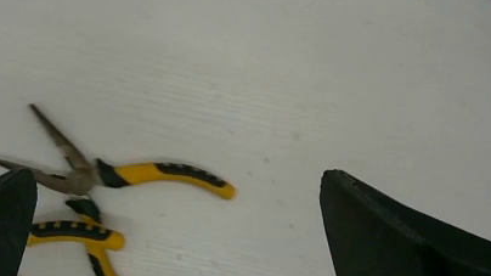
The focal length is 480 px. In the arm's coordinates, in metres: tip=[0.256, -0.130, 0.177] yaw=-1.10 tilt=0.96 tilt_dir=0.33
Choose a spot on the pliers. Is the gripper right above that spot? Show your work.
Pliers: at (85, 175)
Where the gripper would land: (135, 169)
Error right in the picture ≈ -0.032 m
Error up in the picture ≈ -0.004 m
Picture right, in the arm's axes = (cos(yaw), sin(yaw)) = (cos(-1.10), sin(-1.10)) = (0.454, -0.891)
Picture up, in the arm's axes = (-sin(yaw), cos(yaw)) = (0.891, 0.454)
Move = error right × picture right + error up × picture up = -0.032 × (0.454, -0.891) + (-0.004) × (0.891, 0.454) = (-0.018, 0.027) m
Target = tip + move = (0.256, -0.130) + (-0.018, 0.027) = (0.238, -0.103) m
Distance to move = √((-0.018)² + 0.027²) = 0.032 m
Lined up (within 0.02 m)? 0.032 ≥ 0.02, so no
